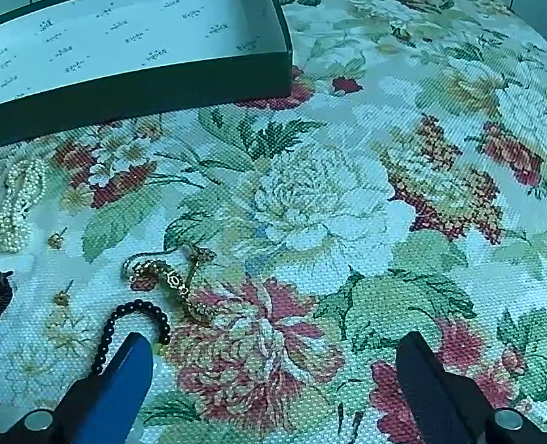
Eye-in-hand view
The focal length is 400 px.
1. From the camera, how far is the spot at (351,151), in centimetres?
23.1
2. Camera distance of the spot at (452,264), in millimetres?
185
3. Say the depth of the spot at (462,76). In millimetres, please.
284
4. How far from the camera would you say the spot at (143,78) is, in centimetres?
23.1
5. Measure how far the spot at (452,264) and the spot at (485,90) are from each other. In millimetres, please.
172
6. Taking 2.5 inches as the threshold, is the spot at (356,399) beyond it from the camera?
Yes
